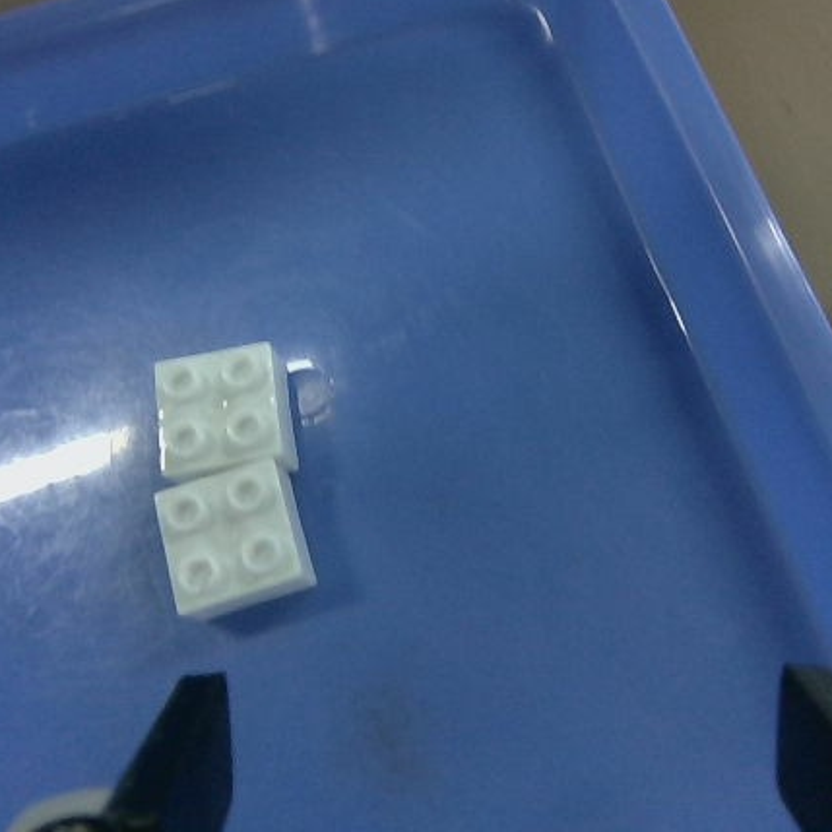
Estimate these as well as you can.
### What's the depth to the blue tray @ 417,148?
a. 28.4 centimetres b. 14.7 centimetres
a

### Which way is the block @ 231,536 from the hand, and how far along each of the hand's axes?
a. left 6.2 centimetres, up 0.8 centimetres and forward 6.7 centimetres b. right 6.2 centimetres, up 0.8 centimetres and forward 6.7 centimetres
a

### Say whether I should move up or down, in my camera's view, to point at the blue tray @ 417,148.
a. down b. up
b

